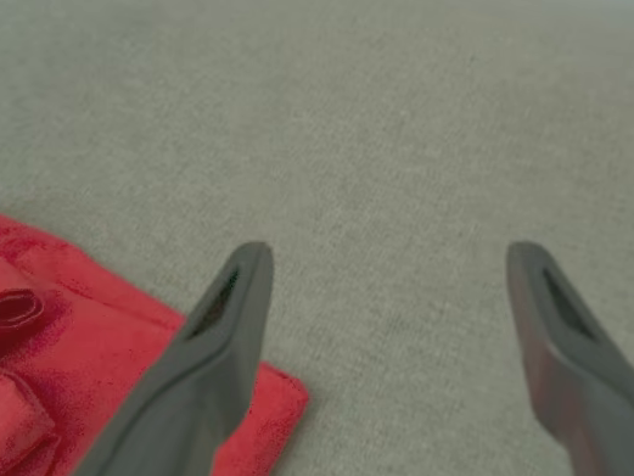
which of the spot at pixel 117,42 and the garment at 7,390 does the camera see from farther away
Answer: spot at pixel 117,42
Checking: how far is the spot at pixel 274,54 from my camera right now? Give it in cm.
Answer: 38.8
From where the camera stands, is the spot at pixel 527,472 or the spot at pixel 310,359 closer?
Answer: spot at pixel 527,472
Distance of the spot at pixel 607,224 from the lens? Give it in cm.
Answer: 27.4
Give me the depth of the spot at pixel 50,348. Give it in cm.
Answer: 27.4
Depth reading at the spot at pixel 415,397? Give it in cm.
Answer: 24.9
